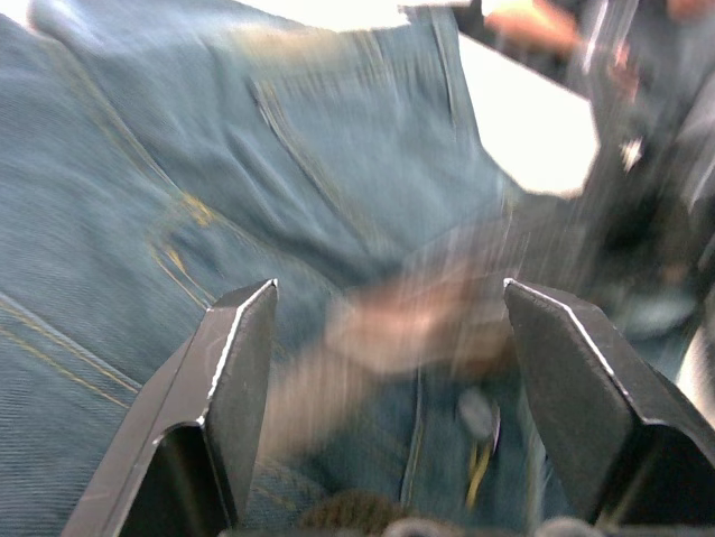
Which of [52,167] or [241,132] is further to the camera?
[241,132]

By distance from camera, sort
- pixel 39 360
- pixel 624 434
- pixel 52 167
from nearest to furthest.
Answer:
pixel 624 434
pixel 39 360
pixel 52 167

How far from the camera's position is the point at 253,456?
0.081m

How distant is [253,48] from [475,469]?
257mm

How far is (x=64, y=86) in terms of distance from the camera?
197mm

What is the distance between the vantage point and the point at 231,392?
7.1 cm

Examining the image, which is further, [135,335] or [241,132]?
[241,132]

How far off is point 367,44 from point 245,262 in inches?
7.80

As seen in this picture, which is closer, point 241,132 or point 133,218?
point 133,218

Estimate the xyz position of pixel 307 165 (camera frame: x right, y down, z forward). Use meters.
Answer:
(-0.027, -0.057, 0.244)

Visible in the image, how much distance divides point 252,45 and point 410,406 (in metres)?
0.227

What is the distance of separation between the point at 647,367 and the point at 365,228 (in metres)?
0.176

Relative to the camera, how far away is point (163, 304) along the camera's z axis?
0.168 metres

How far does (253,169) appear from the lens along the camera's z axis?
0.737 feet

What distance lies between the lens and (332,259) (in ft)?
0.711

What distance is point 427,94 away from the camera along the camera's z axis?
0.316m

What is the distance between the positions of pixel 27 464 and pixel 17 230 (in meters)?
0.083

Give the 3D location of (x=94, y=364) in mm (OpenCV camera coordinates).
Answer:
(-85, 31, 143)

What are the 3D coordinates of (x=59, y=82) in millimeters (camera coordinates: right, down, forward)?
(-134, -84, 197)

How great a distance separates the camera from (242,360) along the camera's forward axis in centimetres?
7.6

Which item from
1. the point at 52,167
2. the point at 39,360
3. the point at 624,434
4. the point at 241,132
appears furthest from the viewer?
the point at 241,132

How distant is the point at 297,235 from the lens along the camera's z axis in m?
0.214

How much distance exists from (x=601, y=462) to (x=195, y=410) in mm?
62
